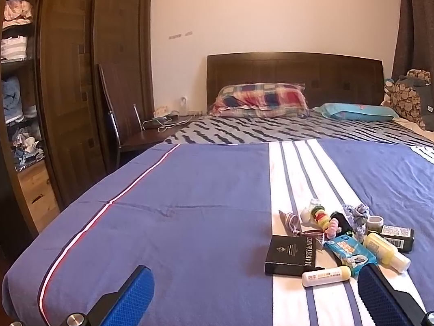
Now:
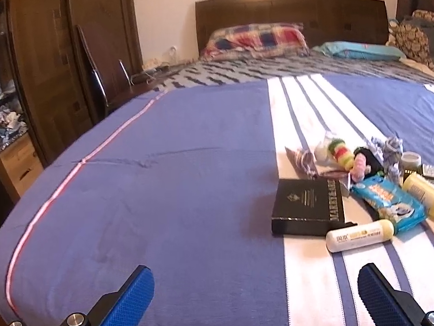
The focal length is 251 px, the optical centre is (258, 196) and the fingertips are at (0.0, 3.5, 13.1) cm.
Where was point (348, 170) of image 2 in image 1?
[324, 230]
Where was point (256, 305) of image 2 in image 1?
[251, 315]
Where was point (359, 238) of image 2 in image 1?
[324, 278]
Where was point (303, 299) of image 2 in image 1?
[283, 315]
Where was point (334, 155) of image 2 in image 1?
[315, 218]
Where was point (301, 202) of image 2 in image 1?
[286, 252]
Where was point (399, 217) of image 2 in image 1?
[356, 264]
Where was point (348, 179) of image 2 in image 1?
[322, 237]
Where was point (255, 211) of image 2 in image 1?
[253, 257]
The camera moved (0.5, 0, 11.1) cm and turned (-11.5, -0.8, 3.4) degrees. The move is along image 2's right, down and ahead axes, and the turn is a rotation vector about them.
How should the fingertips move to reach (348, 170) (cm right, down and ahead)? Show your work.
Match in image 1: (324, 230)
Lens distortion: too large to triangulate
Depth ~ 29.5 cm
Right of the camera ~ 11.2 cm
Down from the camera ~ -3.2 cm
Offset = (right, down, depth) - fingertips = (11.2, -3.2, 29.5) - (0.0, 3.5, 13.1) = (11.2, -6.7, 16.4) cm
Would the fingertips close on that exact spot? no
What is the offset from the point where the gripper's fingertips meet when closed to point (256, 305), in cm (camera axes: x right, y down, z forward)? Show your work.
Match in image 1: (251, 315)
Lens distortion: too large to triangulate
Depth ~ 18.6 cm
Right of the camera ~ -0.1 cm
Down from the camera ~ 8.6 cm
Offset = (right, down, depth) - fingertips = (-0.1, 8.6, 18.6) - (0.0, 3.5, 13.1) = (-0.1, 5.1, 5.5) cm
Would the fingertips close on that exact spot? no
